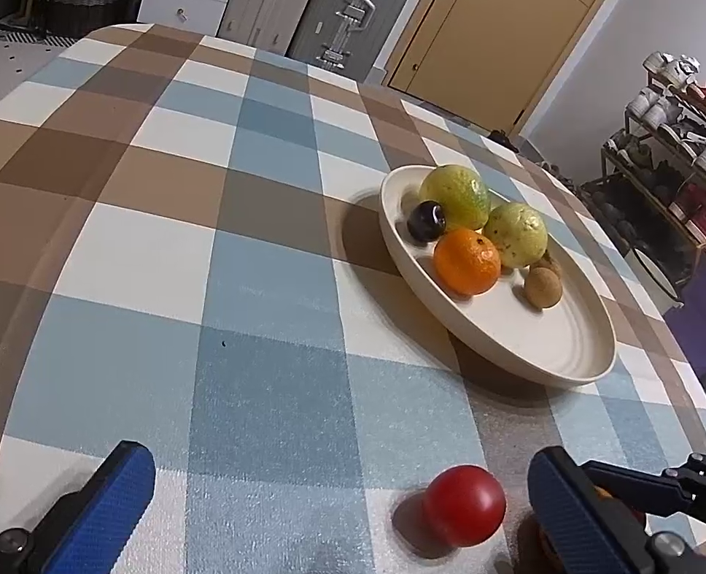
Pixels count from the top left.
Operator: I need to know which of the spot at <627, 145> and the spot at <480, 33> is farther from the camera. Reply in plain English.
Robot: That would be the spot at <480, 33>.
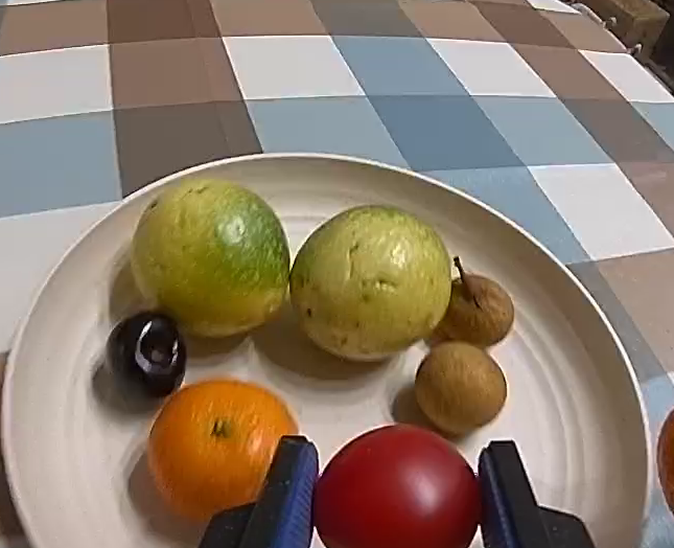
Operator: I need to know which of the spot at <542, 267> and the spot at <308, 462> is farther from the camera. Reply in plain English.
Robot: That would be the spot at <542, 267>.
